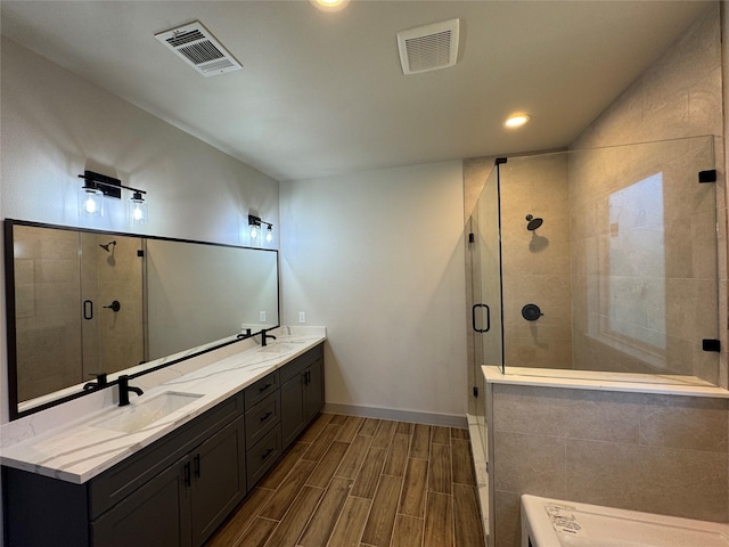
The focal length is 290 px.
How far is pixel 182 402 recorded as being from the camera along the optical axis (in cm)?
182

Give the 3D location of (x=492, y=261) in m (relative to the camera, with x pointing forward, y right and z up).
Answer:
(2.34, 1.03, 0.10)

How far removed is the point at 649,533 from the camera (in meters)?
1.30

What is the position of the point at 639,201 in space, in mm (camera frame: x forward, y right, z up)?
(1828, 1726, 454)

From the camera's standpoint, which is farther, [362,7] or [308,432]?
[308,432]

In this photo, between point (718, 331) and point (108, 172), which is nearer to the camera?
point (718, 331)

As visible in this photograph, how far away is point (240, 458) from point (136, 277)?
138cm

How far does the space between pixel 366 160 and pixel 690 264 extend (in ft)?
8.01

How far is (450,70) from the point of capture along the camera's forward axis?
63.4 inches

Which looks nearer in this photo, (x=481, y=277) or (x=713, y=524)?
(x=713, y=524)

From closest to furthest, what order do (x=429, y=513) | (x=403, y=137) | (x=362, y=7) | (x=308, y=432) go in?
(x=362, y=7) < (x=429, y=513) < (x=403, y=137) < (x=308, y=432)

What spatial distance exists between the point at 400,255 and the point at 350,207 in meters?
0.78

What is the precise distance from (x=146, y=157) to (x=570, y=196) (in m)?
3.39

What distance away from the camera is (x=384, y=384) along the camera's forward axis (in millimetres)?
3180

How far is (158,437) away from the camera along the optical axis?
4.49 feet

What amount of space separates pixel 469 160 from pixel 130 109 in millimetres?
2772

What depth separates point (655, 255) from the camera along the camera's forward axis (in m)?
1.73

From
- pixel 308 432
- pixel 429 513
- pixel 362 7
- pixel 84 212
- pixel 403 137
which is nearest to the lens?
pixel 362 7

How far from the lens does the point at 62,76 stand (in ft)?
4.93

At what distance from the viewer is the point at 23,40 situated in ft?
4.35

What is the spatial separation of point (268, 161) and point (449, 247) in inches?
79.4

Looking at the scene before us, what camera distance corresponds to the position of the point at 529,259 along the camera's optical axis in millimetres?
2730

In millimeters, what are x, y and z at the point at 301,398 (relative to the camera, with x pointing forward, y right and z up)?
(2805, -609, -1201)
